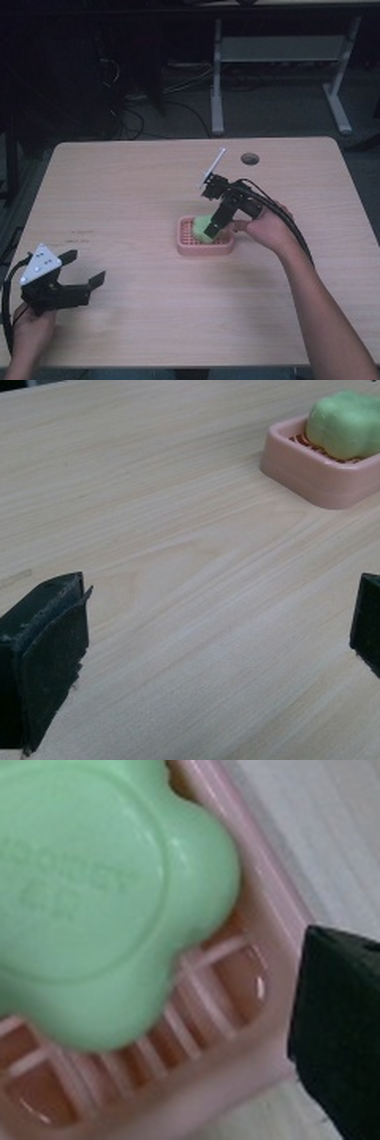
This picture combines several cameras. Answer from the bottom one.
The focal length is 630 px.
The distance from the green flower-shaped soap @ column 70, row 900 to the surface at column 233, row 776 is 7.5 cm.
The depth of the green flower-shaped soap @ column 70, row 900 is 10.8 cm.
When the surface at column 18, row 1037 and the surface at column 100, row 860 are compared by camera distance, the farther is the surface at column 18, row 1037.
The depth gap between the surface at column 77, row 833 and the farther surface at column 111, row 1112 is 3.1 cm.
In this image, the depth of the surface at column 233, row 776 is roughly 16.6 cm.
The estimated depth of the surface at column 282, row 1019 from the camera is 14.1 cm.
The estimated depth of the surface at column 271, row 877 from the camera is 13.5 cm.
